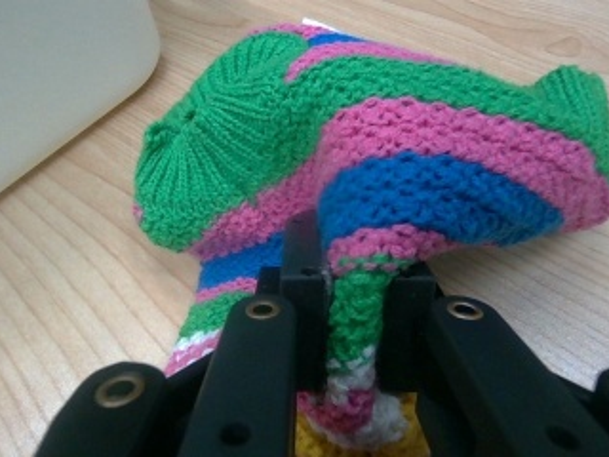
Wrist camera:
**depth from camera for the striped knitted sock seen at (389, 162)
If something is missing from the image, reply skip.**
73 millimeters

